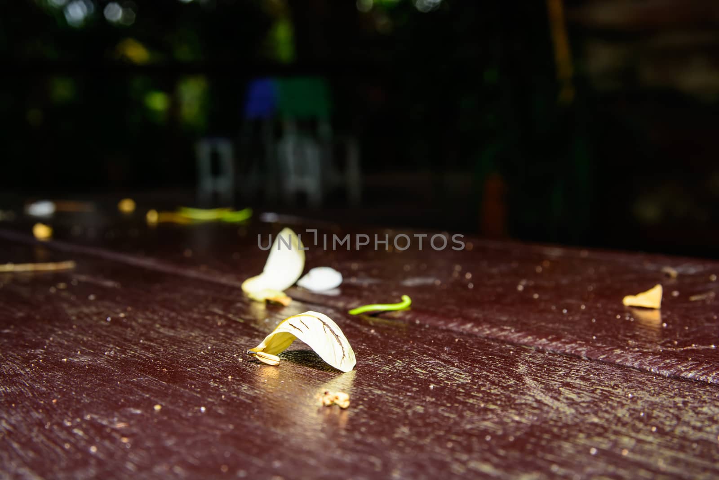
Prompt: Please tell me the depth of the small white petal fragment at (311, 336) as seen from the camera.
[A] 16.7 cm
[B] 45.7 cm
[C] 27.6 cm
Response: [C] 27.6 cm

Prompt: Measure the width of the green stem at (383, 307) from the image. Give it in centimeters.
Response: 0.2 cm

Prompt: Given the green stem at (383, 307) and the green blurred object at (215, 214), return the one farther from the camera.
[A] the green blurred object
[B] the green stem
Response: [A] the green blurred object

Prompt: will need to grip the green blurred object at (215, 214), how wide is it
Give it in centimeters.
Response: 0.6 cm

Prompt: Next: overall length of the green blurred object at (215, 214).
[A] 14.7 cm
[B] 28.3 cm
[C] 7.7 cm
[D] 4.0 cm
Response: [D] 4.0 cm

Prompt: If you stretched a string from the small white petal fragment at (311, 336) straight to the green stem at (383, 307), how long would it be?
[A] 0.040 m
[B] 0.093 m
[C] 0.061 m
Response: [C] 0.061 m

